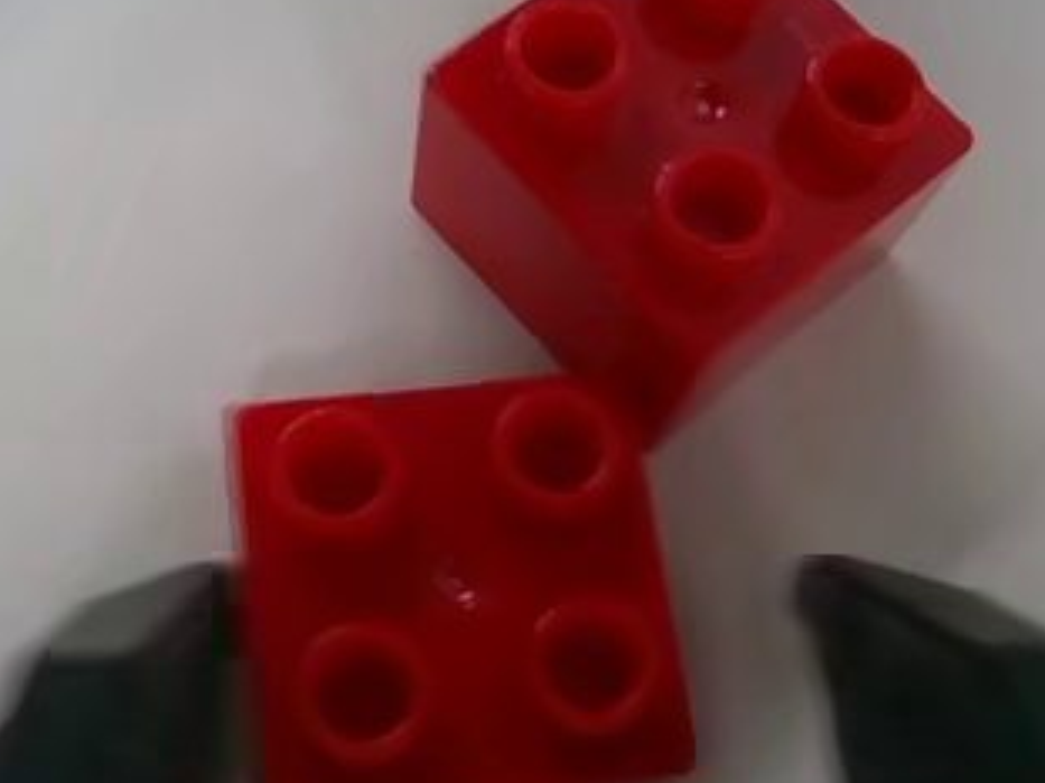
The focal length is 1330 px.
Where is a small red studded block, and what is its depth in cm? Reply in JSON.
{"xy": [455, 583], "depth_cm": 9.4}
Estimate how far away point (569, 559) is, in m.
0.096
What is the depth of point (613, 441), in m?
0.097
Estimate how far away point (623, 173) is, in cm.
10.0
